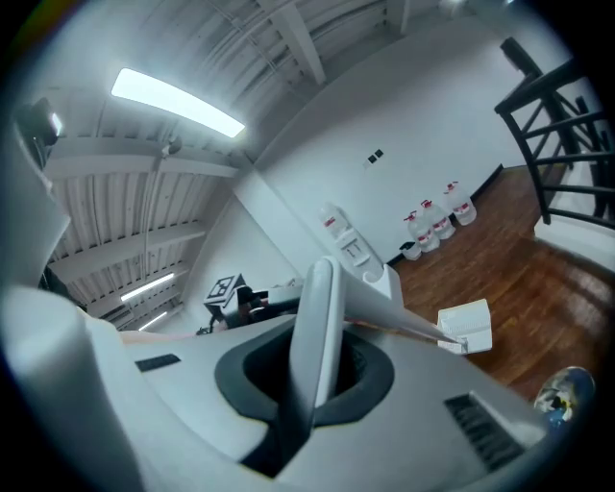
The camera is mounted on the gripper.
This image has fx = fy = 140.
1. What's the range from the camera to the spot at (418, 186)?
Close to 155.2 centimetres.
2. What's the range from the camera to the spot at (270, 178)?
Close to 210.5 centimetres.
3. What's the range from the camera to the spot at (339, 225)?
Close to 180.0 centimetres.
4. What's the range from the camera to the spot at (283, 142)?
Close to 189.6 centimetres.
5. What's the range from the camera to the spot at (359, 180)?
Close to 177.1 centimetres.
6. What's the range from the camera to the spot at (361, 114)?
Close to 150.0 centimetres.
